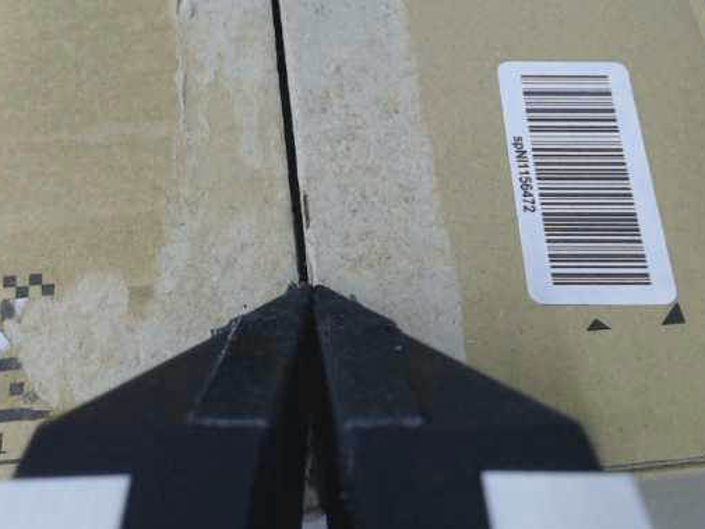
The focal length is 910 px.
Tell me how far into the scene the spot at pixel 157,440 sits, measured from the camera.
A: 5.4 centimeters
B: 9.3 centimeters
B
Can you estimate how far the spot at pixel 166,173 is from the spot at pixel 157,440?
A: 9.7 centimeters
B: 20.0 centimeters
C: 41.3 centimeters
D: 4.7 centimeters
A
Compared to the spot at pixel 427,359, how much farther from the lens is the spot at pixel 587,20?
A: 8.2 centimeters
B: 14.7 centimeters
A
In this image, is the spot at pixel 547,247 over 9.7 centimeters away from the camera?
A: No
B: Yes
B
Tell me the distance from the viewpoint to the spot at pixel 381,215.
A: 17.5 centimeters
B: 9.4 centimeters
A
